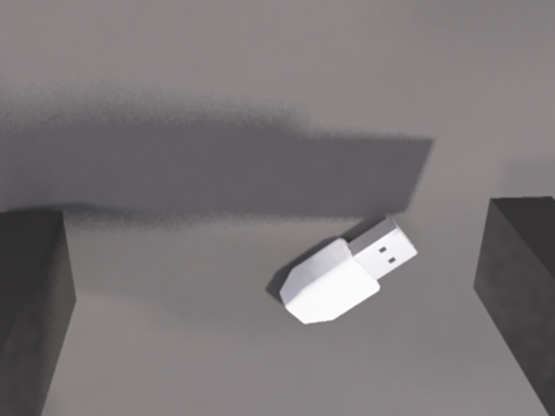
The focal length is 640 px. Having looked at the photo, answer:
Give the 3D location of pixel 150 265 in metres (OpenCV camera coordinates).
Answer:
(-0.028, 0.013, 0.141)

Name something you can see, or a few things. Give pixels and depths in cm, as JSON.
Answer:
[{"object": "plug", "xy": [344, 272], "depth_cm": 14.9}]

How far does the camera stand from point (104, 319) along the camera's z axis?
14.8 centimetres

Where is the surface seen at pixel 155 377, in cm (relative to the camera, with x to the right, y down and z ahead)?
(-3.2, 4.5, 16.9)

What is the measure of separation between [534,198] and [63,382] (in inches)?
4.58

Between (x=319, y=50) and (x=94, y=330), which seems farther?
(x=94, y=330)

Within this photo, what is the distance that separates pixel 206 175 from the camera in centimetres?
12.9

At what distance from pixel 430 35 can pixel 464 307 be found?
0.10 m

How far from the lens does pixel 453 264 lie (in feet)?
0.57

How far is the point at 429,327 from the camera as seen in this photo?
0.631 ft

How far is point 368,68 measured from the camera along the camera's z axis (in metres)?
0.12

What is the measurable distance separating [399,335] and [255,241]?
0.07 metres

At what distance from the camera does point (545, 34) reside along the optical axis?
13.1cm

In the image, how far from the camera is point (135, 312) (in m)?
0.15

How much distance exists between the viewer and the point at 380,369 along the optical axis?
20.0 centimetres

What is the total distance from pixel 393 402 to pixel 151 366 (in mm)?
90
